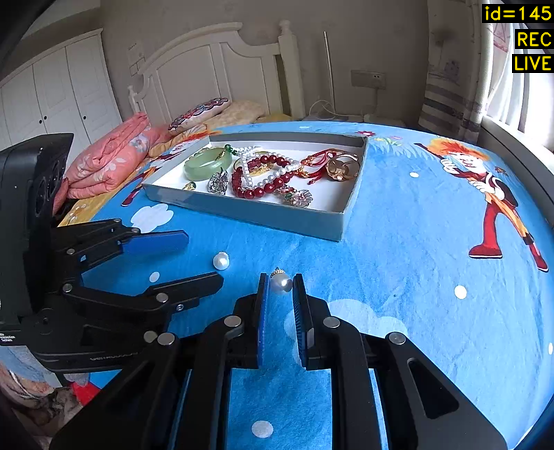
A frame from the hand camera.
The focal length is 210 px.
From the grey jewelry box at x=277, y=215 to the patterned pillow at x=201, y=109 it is 1.007 m.
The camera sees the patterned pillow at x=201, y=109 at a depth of 0.903 m.
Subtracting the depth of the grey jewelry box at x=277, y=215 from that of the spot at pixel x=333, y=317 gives -0.103 m.
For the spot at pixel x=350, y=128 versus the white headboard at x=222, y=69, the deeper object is the white headboard at x=222, y=69.
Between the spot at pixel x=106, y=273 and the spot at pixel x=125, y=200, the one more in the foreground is the spot at pixel x=106, y=273.
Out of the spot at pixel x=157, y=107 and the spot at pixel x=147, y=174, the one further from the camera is the spot at pixel x=157, y=107.
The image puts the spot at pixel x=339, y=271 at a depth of 0.155 m.
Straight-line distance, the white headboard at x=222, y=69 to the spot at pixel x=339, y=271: 1.330 m.
